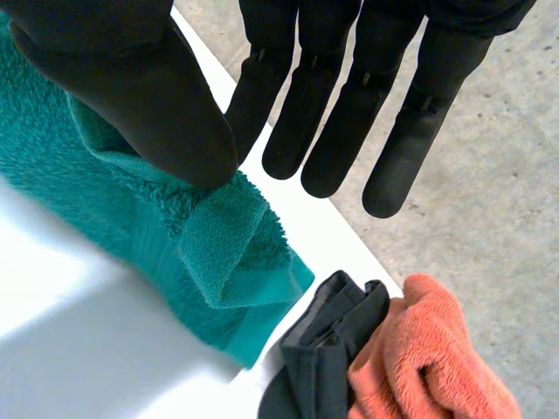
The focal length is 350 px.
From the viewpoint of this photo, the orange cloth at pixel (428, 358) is 7.2 in away.
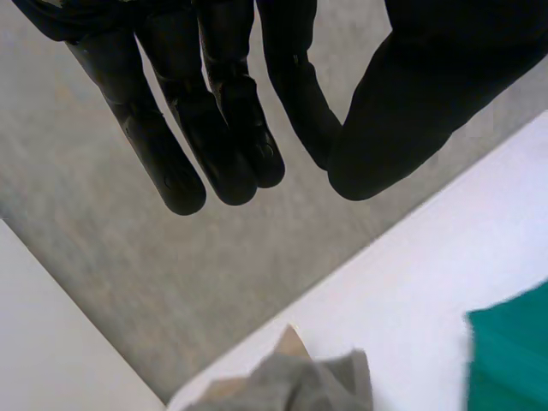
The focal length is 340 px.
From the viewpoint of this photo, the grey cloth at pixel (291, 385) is 15.1 in away.
